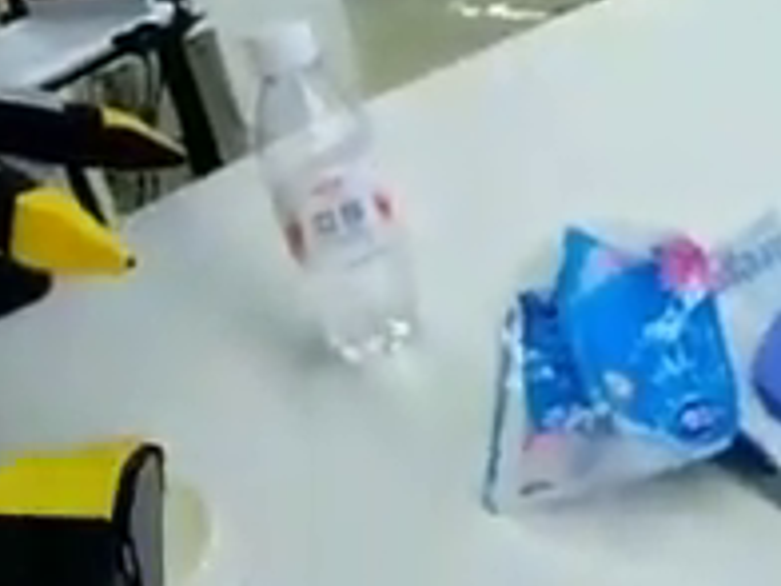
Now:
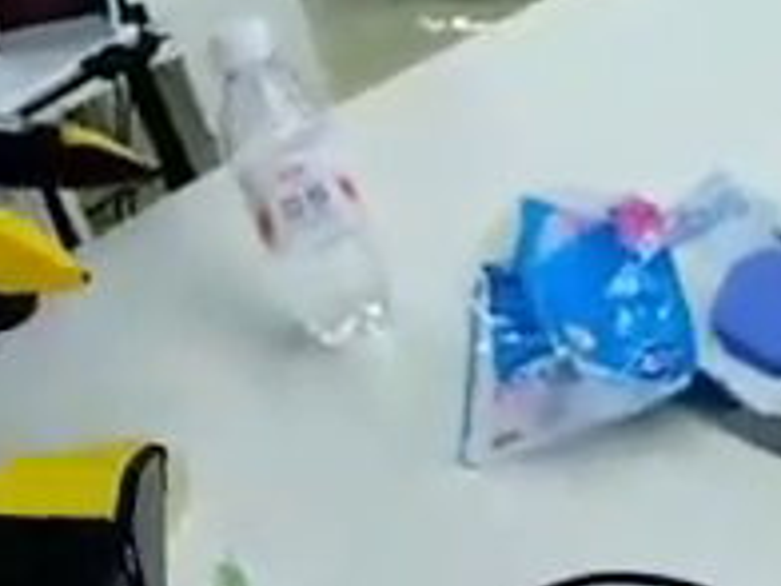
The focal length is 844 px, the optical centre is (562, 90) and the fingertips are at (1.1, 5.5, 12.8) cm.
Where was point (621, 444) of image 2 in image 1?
[653, 501]
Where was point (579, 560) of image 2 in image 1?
out of view
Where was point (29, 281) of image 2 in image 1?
[62, 262]
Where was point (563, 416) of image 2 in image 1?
[597, 467]
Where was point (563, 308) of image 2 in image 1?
[603, 354]
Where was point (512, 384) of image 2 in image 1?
[544, 429]
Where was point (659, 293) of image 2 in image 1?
[702, 344]
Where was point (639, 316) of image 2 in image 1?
[681, 368]
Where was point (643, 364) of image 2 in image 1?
[683, 420]
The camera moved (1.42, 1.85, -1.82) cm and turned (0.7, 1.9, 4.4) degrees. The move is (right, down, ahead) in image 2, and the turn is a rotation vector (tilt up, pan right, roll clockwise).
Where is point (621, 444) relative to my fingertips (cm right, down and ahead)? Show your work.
Same point in image 1: (653, 501)
Lens distortion: too large to triangulate
Estimated depth ≈ 31.8 cm
Right of the camera ≈ 2.4 cm
Down from the camera ≈ 14.3 cm
Offset = (right, down, depth) - fingertips = (2.4, 14.3, 31.8) - (1.1, 5.5, 12.8) = (1.3, 8.8, 19.0) cm
Between the fingers? no
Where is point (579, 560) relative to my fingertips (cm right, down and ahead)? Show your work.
Same point in image 1: out of view, so can't triangulate
Estimated depth ≈ 26.7 cm
Right of the camera ≈ 0.6 cm
Down from the camera ≈ 16.7 cm
Offset = (right, down, depth) - fingertips = (0.6, 16.7, 26.7) - (1.1, 5.5, 12.8) = (-0.5, 11.2, 13.9) cm
Between the fingers? no
